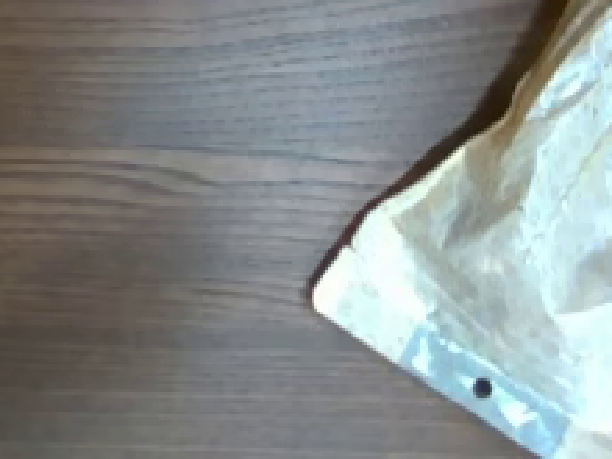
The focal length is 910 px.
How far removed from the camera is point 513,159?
34.4 cm

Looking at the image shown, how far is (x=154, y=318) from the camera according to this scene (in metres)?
0.363

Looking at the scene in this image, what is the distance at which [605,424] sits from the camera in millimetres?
373

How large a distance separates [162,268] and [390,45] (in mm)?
128

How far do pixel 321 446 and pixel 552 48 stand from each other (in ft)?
0.588

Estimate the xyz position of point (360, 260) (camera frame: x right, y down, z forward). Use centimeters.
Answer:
(2.0, 1.1, 36.3)

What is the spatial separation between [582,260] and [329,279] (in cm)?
9.3

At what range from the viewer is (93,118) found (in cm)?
35.1

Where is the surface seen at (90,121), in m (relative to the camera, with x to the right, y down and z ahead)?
(-0.086, -0.043, 0.350)

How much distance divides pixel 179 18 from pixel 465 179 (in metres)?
0.127

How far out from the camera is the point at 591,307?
13.92 inches

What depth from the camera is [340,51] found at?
0.366 meters

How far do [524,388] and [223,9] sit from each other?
0.619 ft

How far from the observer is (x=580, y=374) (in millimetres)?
365

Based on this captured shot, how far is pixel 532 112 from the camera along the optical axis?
1.120 feet

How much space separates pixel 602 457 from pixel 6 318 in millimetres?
238

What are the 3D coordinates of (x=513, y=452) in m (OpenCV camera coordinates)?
(0.082, 0.090, 0.394)

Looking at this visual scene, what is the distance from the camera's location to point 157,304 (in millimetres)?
362
